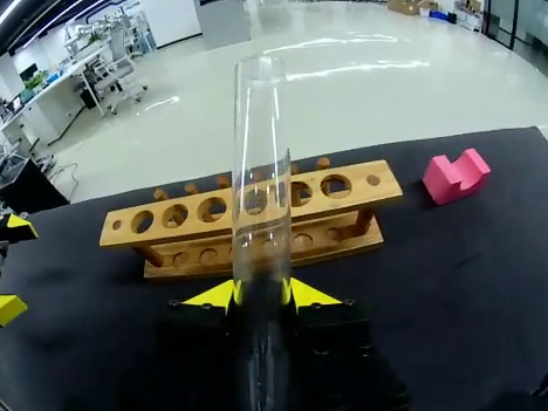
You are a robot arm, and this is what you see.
* **the small pink block located at (454, 176) depth from viewpoint:** 21 cm
* **closer to camera (the wooden rack located at (194, 219) vs the point at (254, 162)):** The point at (254, 162)
* **camera range to the point at (324, 240):** 22 cm
* **the point at (64, 142) distance from lens:** 222 cm
